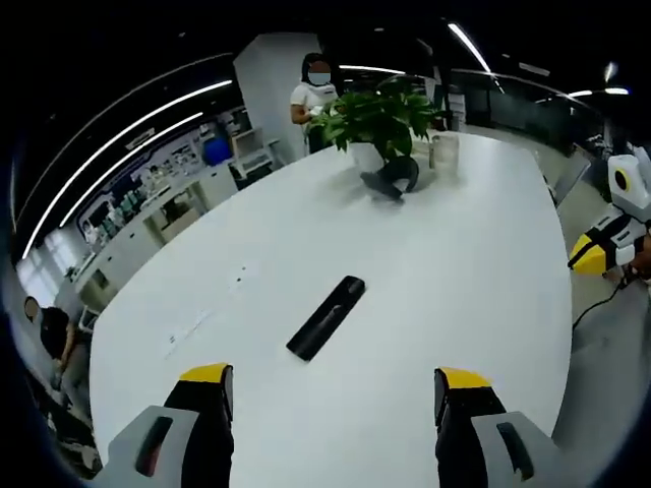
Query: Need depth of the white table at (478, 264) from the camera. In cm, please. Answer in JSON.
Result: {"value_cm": 31.1}
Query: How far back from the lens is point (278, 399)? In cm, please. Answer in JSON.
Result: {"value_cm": 22.6}
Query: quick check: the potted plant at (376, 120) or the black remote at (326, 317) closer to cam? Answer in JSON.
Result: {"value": "black remote"}
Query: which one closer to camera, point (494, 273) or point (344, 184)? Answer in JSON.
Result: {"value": "point (494, 273)"}
